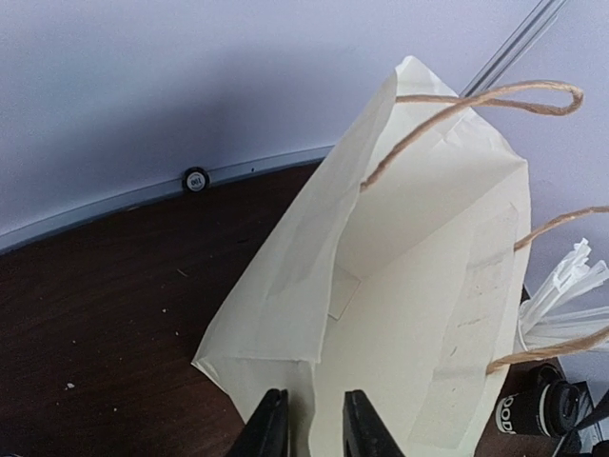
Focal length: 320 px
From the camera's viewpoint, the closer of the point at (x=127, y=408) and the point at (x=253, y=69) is the point at (x=127, y=408).
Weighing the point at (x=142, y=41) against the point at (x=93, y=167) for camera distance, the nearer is the point at (x=142, y=41).
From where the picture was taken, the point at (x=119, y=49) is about 8 inches away.
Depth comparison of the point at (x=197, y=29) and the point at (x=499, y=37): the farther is the point at (x=499, y=37).
